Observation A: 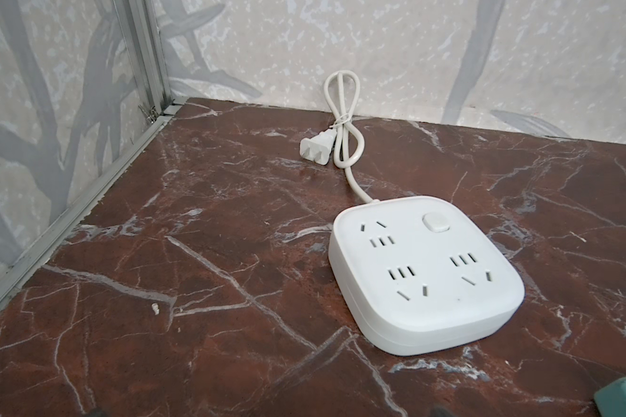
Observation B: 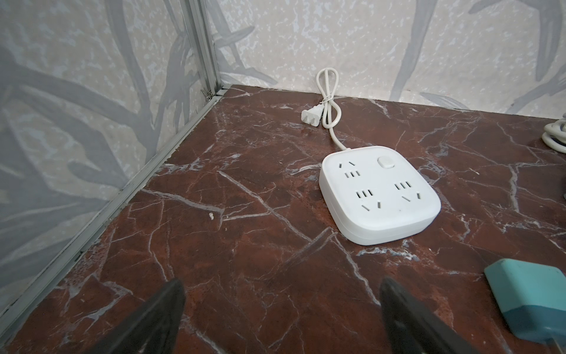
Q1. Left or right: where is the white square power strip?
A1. right

